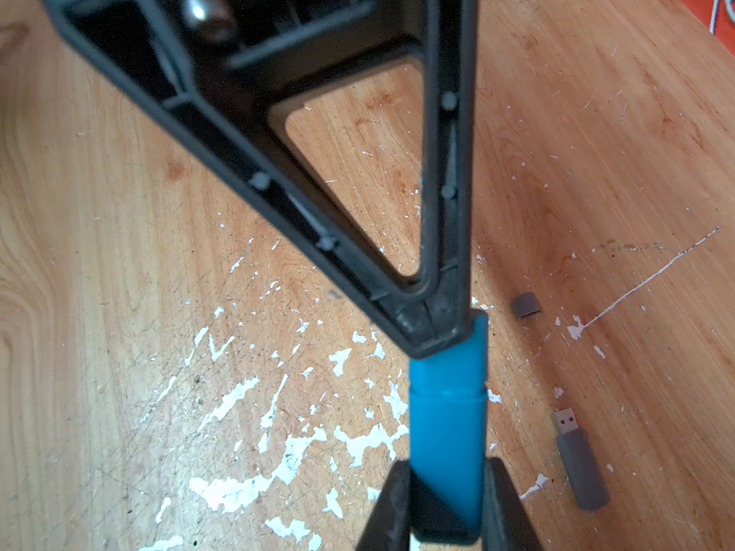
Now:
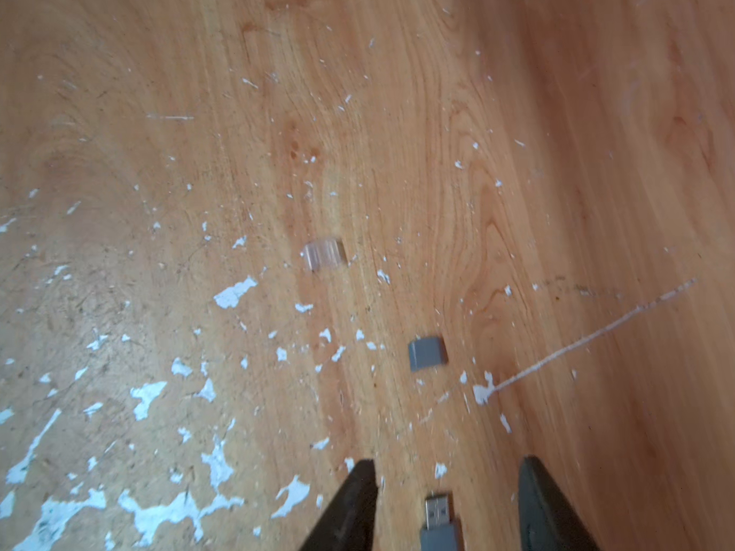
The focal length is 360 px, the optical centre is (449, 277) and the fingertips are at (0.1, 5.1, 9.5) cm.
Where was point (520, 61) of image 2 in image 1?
[539, 106]
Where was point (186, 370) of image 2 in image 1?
[362, 339]
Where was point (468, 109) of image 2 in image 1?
[511, 142]
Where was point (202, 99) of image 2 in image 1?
[340, 168]
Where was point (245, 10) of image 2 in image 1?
[356, 113]
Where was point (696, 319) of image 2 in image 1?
[730, 255]
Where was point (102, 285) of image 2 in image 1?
[300, 291]
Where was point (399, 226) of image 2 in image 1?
[484, 224]
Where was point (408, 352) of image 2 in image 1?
[512, 308]
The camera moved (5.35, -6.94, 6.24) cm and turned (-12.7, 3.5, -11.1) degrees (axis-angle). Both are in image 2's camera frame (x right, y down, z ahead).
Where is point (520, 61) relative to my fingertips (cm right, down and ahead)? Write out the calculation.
Same point in image 1: (539, 106)
Lens distortion: small, but non-square pixels can throw off triangulation
Estimated depth ≈ 25.7 cm
Right of the camera ≈ 5.0 cm
Down from the camera ≈ -14.4 cm
From the fingertips = (right, down, depth) - fingertips = (5.0, -14.4, 25.7) - (0.1, 5.1, 9.5) = (4.9, -19.5, 16.2) cm
If I closed now, would that point be between the fingertips? no
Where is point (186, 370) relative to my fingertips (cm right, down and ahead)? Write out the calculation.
Same point in image 1: (362, 339)
Lens distortion: small
Without the rotation = (362, 339) rotated by (12.7, -3.5, 11.1) degrees = (336, 239)
Shift in x = 336 - 186 = 150 px
Pixels from centre = 336 - 449 = -113 px
Depth = (focal length * move right - pixels from centre * move ahead) / shift = (360 * 5.35 - (-113) * 6.24) / 150 = (1926 - (-705.12)) / 150 = 2631.12 / 150 = 17.5 cm
Right of the camera ≈ -12.8 cm
Down from the camera ≈ 4.3 cm
From the fingertips = (right, down, depth) - fingertips = (-12.8, 4.3, 17.5) - (0.1, 5.1, 9.5) = (-12.9, -0.8, 8.0) cm
If I closed now, would that point be between the fingertips? no
